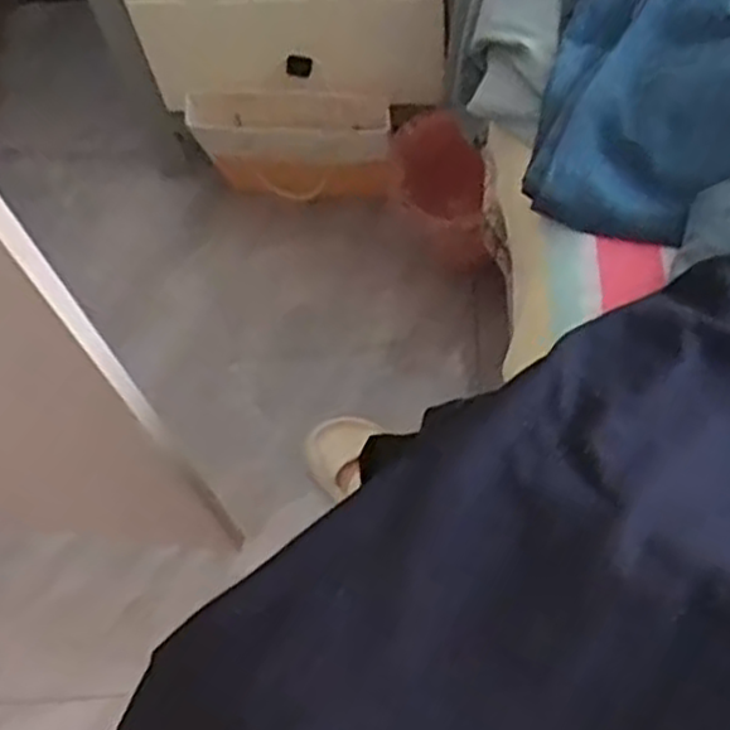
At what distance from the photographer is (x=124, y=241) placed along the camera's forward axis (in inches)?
57.73

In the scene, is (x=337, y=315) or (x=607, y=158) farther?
(x=337, y=315)

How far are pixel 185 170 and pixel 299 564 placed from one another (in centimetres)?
98.1

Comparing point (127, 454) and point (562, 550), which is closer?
point (562, 550)

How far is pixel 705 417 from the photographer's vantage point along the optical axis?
21.24 inches

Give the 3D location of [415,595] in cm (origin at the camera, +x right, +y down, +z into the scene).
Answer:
(2.8, 12.8, 47.1)

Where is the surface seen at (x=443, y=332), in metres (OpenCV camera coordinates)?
(0.111, -0.042, 1.206)

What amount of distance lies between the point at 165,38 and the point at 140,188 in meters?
0.29

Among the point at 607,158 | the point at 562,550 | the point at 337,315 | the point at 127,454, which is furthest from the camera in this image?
the point at 337,315

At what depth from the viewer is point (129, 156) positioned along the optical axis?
1377mm

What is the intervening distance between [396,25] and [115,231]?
58.1 centimetres

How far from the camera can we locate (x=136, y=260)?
1476 mm

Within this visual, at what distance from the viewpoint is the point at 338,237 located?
1.24m

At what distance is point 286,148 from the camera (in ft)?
3.70

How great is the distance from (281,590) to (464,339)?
74.7 cm

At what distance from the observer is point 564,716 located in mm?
428

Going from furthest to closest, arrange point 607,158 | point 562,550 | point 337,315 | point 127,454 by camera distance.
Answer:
point 337,315
point 127,454
point 607,158
point 562,550

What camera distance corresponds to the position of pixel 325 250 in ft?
4.17

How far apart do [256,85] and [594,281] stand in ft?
2.11

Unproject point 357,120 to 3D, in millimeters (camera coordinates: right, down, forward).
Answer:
(-3, -322, 1213)

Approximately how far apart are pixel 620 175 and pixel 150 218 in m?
0.90

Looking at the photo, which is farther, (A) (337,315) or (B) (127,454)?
(A) (337,315)

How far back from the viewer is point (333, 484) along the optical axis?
1072 mm
